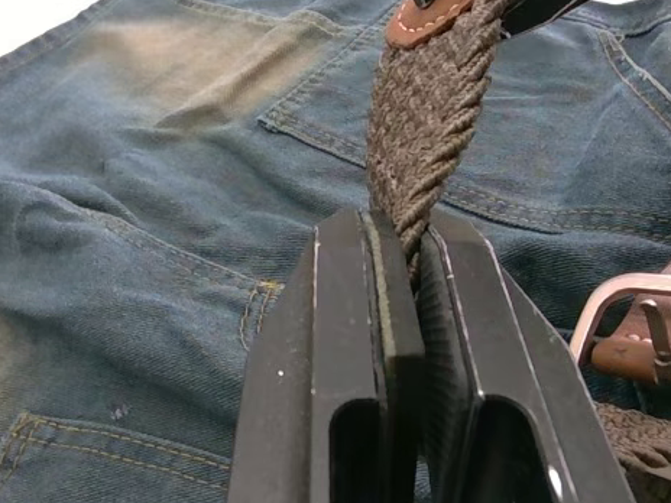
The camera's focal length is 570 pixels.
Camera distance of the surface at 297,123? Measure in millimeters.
297 millimeters.
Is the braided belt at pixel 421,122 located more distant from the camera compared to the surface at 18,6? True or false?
False.
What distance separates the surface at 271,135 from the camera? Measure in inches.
11.6 inches.
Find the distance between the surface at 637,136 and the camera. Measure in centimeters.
23.3 centimeters.
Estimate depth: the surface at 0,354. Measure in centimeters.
24.4 centimeters.
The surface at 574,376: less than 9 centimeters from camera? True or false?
True.
